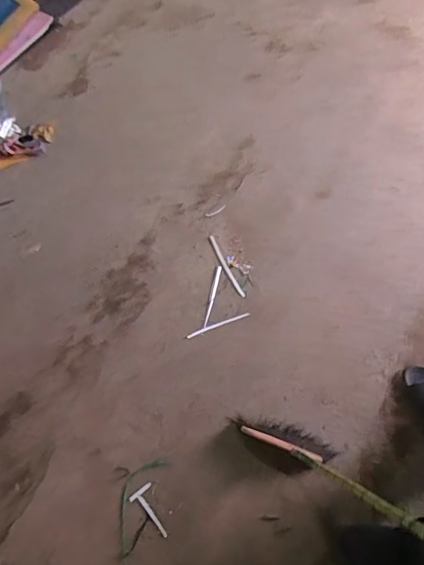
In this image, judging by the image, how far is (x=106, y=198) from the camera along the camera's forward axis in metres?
1.640

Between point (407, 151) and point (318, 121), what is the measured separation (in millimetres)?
344

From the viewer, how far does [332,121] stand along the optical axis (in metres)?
1.672

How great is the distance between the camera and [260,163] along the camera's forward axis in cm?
165.1

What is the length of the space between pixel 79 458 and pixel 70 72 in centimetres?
157.2

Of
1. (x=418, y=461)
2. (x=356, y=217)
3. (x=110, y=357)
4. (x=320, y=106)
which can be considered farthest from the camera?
(x=320, y=106)

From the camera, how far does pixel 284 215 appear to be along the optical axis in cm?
155.9

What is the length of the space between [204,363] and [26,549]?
682mm

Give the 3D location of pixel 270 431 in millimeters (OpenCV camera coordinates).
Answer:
(172, 437, 1286)

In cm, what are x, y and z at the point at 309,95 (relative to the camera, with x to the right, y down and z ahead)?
(38.0, -73.1, 172.1)

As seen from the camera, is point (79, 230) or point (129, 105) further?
point (129, 105)

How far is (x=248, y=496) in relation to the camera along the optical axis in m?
1.196

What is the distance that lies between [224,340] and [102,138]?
37.45 inches

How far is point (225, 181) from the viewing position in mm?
1645

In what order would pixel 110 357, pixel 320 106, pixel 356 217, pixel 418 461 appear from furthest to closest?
pixel 320 106
pixel 356 217
pixel 110 357
pixel 418 461

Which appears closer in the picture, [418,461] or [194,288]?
[418,461]

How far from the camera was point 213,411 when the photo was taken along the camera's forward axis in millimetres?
1303

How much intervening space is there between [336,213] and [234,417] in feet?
2.536

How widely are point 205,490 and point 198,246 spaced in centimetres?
77.4

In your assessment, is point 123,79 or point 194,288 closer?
point 194,288

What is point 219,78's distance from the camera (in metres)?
1.791

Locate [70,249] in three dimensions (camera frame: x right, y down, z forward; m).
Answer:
(-0.501, -0.118, 1.561)

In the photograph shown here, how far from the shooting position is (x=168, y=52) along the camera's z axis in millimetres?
1810
